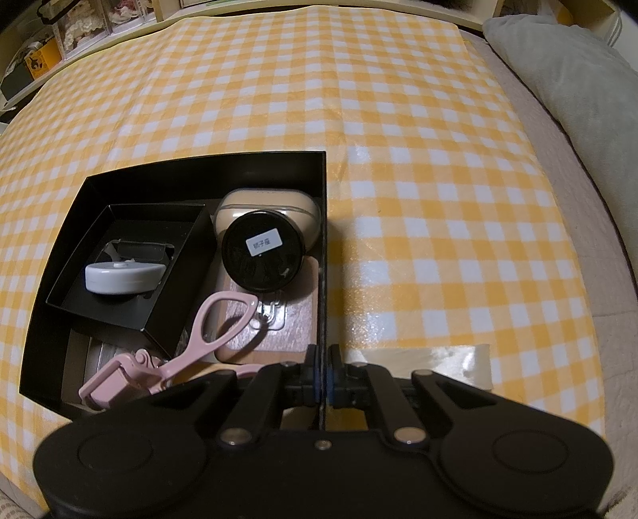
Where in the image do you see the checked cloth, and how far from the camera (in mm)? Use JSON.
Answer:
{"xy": [399, 120], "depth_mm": 273}

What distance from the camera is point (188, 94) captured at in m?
0.291

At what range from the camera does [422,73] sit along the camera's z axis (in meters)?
0.312

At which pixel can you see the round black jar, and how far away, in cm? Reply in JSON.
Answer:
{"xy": [261, 250], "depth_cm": 16.4}

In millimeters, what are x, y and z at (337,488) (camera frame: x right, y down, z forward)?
(2, 37, 42)

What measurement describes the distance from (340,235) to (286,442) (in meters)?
0.181

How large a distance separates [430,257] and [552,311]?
12.3 centimetres

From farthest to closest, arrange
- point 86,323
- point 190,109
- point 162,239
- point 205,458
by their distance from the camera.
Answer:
point 190,109, point 162,239, point 86,323, point 205,458

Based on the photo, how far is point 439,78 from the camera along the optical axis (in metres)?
0.311

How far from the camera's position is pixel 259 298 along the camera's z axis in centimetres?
18.3

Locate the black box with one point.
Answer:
(323,208)

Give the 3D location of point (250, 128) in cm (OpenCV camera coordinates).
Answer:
(-7.6, -15.0, 26.6)

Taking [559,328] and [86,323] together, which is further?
[559,328]

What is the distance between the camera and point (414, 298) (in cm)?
20.3

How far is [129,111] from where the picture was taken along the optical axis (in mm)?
279

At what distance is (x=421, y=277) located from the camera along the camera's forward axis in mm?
209

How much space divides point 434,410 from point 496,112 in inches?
15.23

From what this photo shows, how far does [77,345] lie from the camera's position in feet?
0.539

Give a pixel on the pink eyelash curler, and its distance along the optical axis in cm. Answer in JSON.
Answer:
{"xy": [191, 343], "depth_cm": 14.8}

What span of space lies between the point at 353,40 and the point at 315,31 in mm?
63

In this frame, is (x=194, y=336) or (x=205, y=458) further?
(x=194, y=336)
